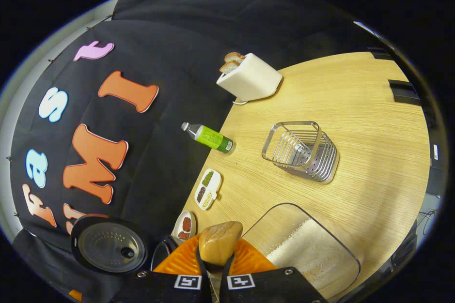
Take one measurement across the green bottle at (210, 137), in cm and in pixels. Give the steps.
Physical size ≈ 19.6 cm
Edge pixels: (181, 124), (232, 148)
Apparent size = sqrt((232 - 181)^2 + (148 - 124)^2) = 56 px
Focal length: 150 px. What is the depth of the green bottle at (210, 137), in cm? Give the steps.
Distance = focal length * physical size / apparent size = 150 * 19.6 / 56 = 52.5 cm
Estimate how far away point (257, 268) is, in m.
0.08
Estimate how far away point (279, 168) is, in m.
0.34
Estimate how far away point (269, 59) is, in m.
0.62
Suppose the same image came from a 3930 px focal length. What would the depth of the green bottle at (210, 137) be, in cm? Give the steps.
Distance = focal length * physical size / apparent size = 3930 * 19.6 / 56 = 1375.5 cm
